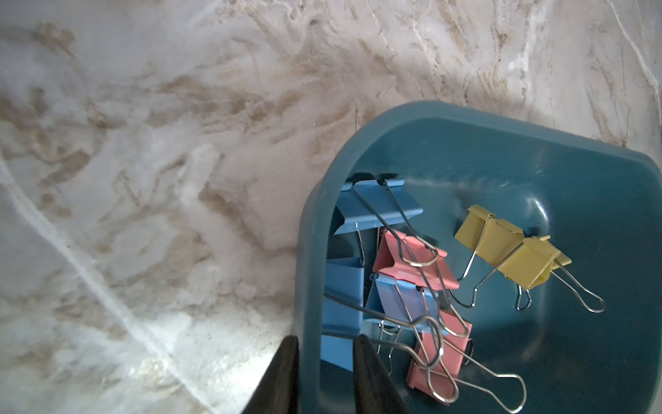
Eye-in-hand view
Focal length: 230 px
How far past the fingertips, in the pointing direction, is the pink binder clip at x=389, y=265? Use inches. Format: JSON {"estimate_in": 1.6}
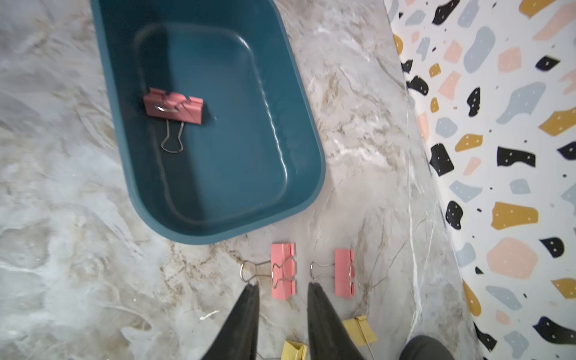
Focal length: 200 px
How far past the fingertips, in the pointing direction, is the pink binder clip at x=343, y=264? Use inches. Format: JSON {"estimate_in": 4.5}
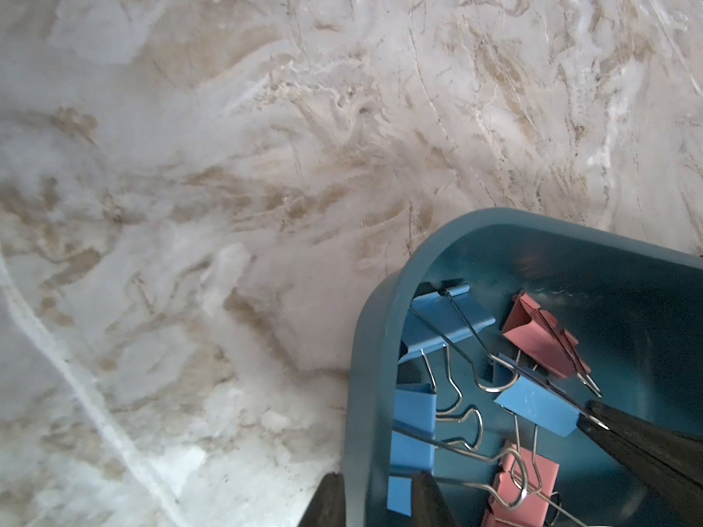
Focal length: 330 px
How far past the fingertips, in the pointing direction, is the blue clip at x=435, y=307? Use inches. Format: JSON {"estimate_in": 3.2}
